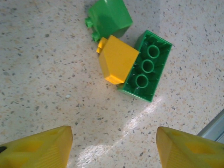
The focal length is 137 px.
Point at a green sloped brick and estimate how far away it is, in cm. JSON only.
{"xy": [109, 18], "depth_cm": 12.2}
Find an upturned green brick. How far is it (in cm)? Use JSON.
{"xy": [147, 70], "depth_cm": 13.8}
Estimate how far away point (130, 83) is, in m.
0.138
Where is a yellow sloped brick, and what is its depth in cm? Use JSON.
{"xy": [117, 59], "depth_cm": 11.6}
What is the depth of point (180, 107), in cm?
16.2
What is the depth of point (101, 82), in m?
0.142
